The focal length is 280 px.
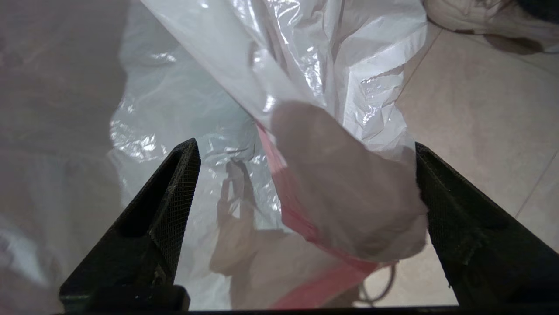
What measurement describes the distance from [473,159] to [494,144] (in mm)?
49

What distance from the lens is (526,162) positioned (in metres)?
0.514

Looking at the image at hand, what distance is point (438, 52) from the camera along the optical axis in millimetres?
597

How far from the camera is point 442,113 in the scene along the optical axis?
569 mm

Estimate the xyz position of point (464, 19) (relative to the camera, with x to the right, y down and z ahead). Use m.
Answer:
(0.388, -0.289, 0.581)

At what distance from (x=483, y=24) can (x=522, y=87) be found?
151 millimetres

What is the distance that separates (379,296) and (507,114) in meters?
0.430

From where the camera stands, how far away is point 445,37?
0.599 meters

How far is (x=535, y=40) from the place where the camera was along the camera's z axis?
552 mm

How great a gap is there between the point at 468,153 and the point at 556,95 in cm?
19.2

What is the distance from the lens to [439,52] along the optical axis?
59.7 centimetres

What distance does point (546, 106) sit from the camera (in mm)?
525

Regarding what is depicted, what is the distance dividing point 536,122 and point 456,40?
22.2 cm

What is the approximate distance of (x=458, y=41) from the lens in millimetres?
591

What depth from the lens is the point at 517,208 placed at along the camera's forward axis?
0.503 metres

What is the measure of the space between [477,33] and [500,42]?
0.049 m

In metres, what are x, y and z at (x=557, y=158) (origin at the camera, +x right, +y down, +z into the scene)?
(0.506, 0.001, 0.503)

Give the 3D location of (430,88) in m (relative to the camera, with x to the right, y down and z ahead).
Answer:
(0.318, -0.146, 0.585)
